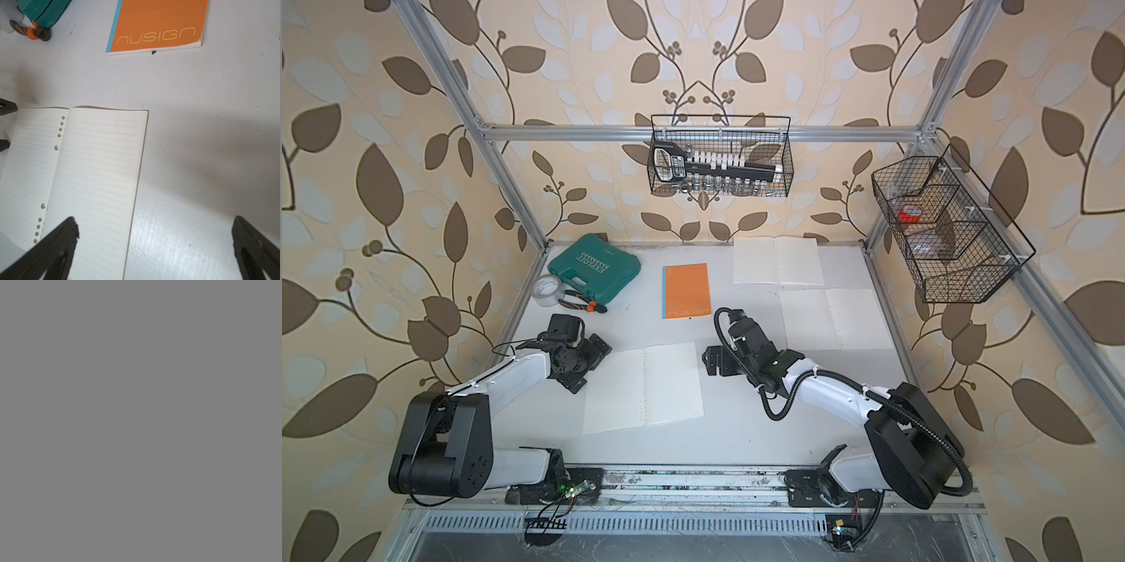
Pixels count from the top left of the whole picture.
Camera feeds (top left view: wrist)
Prompt: What's the lateral misalignment of the open notebook at (82, 169) relative to the jaws (metres)?
Response: 0.099 m left.

Prompt: How much farther forward along the gripper's axis is the open notebook at (82, 169) than the fingertips (metres)?
Response: 0.122 m.

